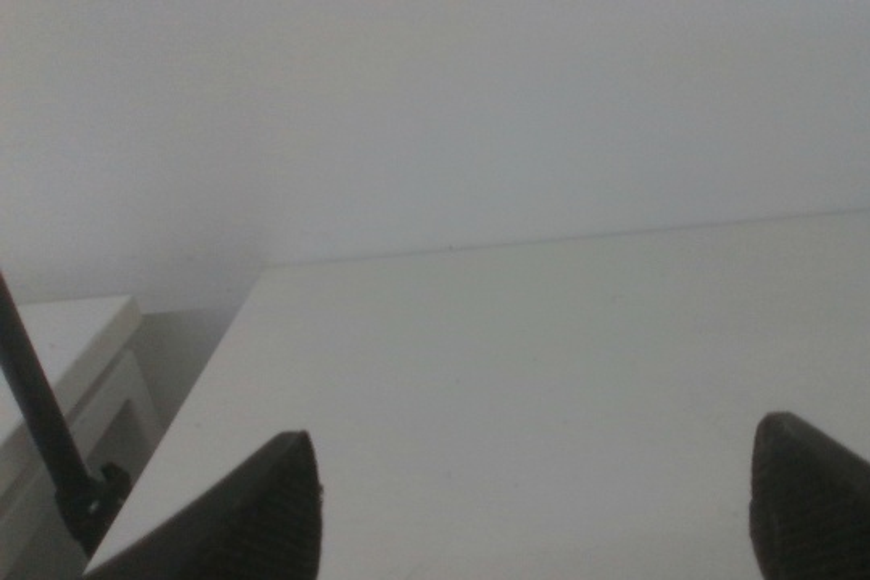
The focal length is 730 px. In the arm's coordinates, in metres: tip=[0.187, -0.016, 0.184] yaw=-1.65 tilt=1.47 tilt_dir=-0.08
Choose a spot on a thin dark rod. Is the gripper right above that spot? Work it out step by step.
Thin dark rod: at (47, 426)
Spot straight below the gripper: below the picture
Error right in the picture ≈ -0.277 m
Error up in the picture ≈ 0.243 m
Picture right, in the arm's axes = (cos(yaw), sin(yaw)) = (cos(-1.65), sin(-1.65)) = (-0.079, -0.997)
Picture up, in the arm's axes = (-sin(yaw), cos(yaw)) = (0.997, -0.079)
Move = error right · picture right + error up · picture up = -0.277 · (-0.079, -0.997) + 0.243 · (0.997, -0.079) = (0.264, 0.257) m
New position = tip + move = (0.187, -0.016) + (0.264, 0.257) = (0.451, 0.241) m
Distance to move = √(0.264² + 0.257²) = 0.368 m
Lined up (within 0.02 m)? 0.368 ≥ 0.02, so no
